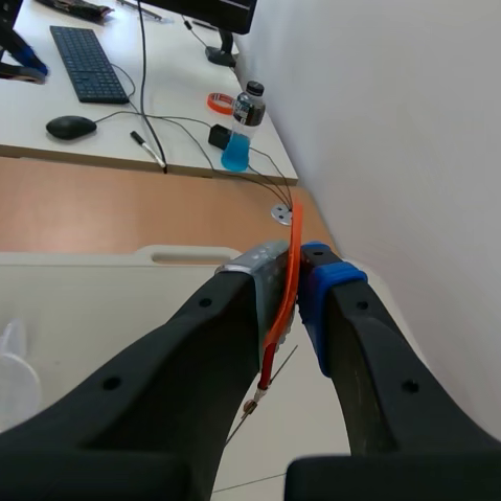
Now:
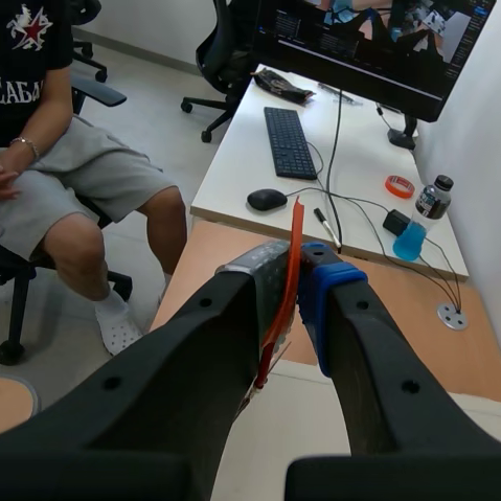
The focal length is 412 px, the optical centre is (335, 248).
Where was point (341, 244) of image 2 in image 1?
[165, 163]
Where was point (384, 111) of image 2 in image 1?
[194, 26]
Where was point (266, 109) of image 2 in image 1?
[52, 28]
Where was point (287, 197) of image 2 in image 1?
[96, 123]
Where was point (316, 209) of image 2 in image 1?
[132, 132]
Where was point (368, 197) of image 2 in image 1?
[188, 115]
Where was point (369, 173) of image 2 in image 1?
[189, 92]
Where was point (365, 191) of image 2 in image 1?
[185, 111]
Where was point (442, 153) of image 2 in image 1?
[263, 66]
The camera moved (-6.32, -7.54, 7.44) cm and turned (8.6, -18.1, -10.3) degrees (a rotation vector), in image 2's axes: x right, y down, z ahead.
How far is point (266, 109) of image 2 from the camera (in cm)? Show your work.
Match in image 1: (52, 28)
Lens distortion: too large to triangulate
Estimated depth ≈ 132.6 cm
